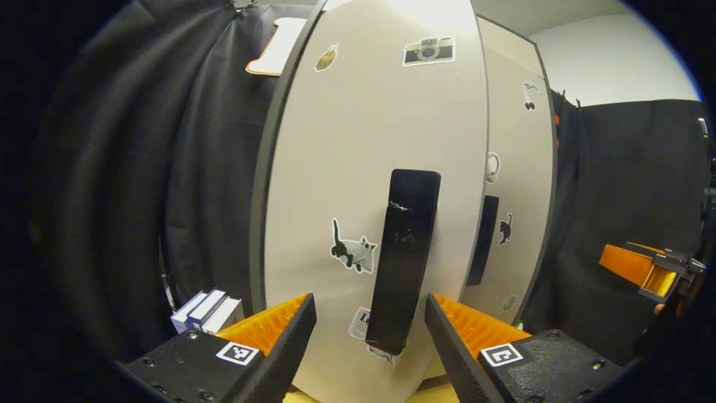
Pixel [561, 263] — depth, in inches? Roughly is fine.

Approximately 28 inches.

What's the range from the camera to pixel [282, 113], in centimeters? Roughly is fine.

Approximately 27 centimeters.

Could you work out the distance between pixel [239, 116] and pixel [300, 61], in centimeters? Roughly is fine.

Approximately 42 centimeters.

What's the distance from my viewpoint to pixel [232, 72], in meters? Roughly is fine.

Approximately 0.55 meters.

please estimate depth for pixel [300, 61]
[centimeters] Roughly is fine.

Approximately 27 centimeters.

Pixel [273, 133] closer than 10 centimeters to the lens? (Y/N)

N.

